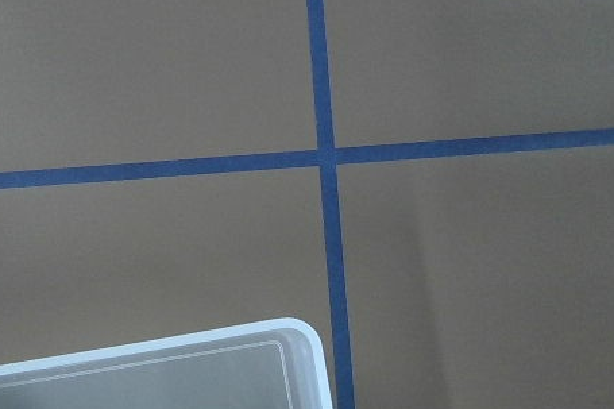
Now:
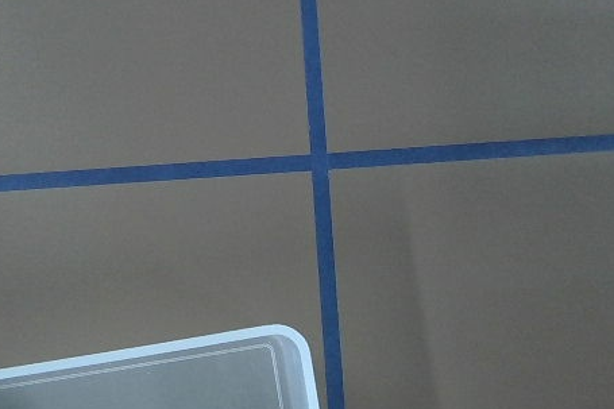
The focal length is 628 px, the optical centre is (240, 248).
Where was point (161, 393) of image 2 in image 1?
[168, 391]
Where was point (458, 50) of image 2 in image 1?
[465, 44]
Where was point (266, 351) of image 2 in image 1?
[274, 347]
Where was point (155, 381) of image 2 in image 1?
[162, 379]
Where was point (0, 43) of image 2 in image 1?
[4, 39]
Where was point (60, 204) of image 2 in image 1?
[65, 200]
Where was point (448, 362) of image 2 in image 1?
[458, 358]
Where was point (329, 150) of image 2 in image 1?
[337, 145]
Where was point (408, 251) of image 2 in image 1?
[416, 246]
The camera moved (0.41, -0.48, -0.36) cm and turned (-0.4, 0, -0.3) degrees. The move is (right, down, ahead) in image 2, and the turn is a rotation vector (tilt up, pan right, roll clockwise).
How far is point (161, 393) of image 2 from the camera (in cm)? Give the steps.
Match in image 1: (168, 391)
Lens distortion: small
Corrected for the turn = (168, 391) rotated by (0.4, 0, 0.3) degrees = (167, 386)
Shift in y = 386 - 393 = -7 px, too small to triangulate
Estimated depth ≈ 36.6 cm
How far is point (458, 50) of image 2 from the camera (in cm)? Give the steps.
Match in image 1: (465, 44)
Lens distortion: small
Corrected for the turn = (465, 44) rotated by (0.4, 0, 0.3) degrees = (467, 40)
Shift in y = 40 - 50 = -10 px
Pixels from centre = 40 - 248 = -208 px
Depth = (focal length × move down - pixels from centre × move ahead) / shift = (628 × (-0.48) - (-208) × (-0.36)) / (-10) = (-301.44 - 74.88) / (-10) = -376.32 / (-10) = 37.6 cm
